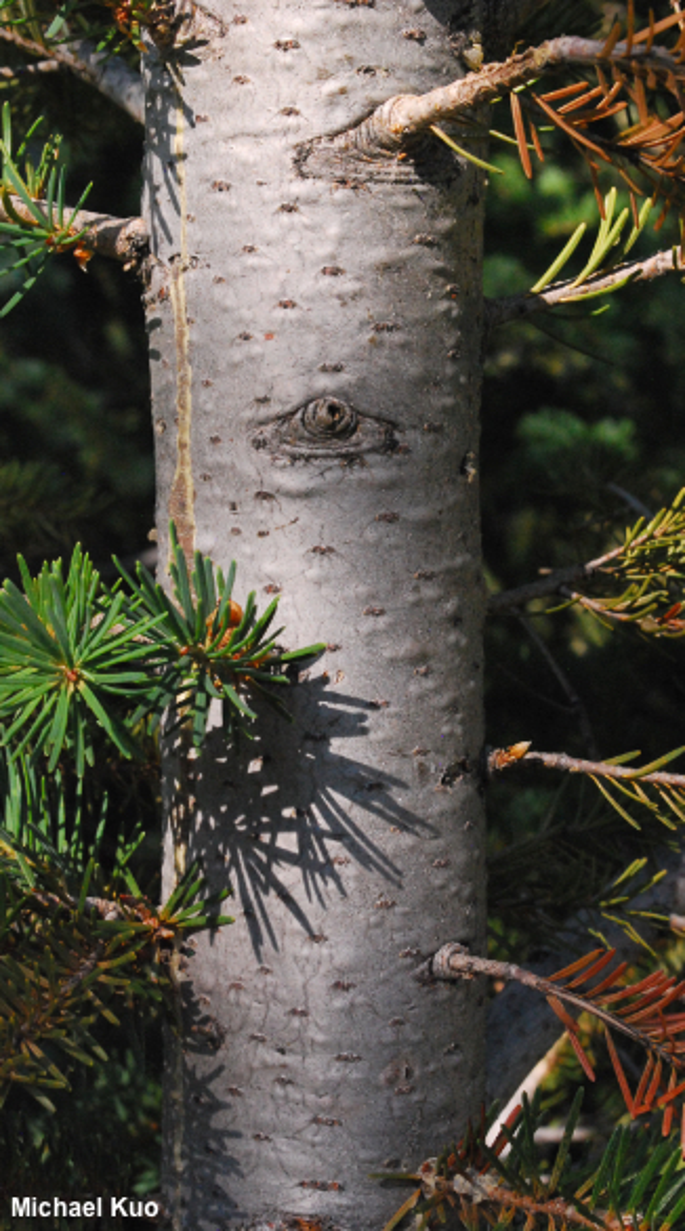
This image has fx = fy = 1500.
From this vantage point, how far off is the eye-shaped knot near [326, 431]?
approximately 40.2 centimeters
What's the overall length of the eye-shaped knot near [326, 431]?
approximately 3.8 centimeters
